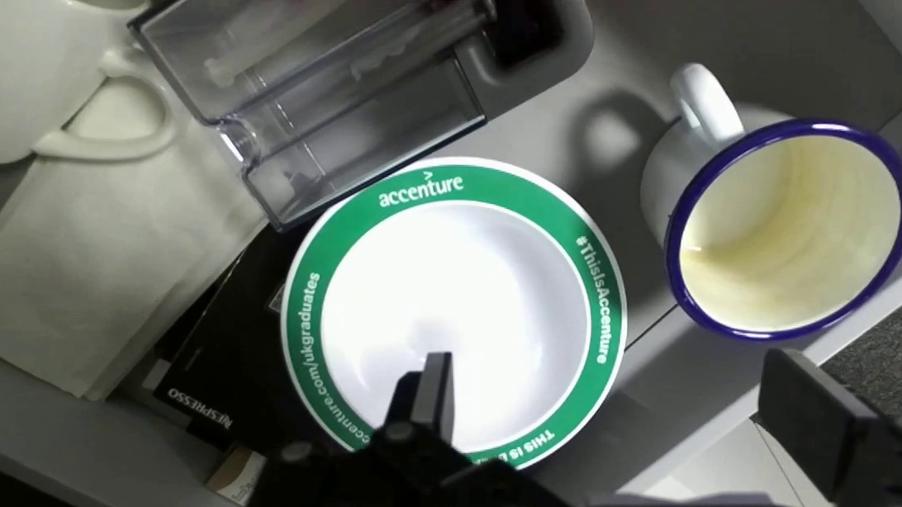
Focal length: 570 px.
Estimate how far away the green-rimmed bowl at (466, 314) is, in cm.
27.1
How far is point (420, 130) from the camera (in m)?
0.213
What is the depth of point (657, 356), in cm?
32.8
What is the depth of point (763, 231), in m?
0.291
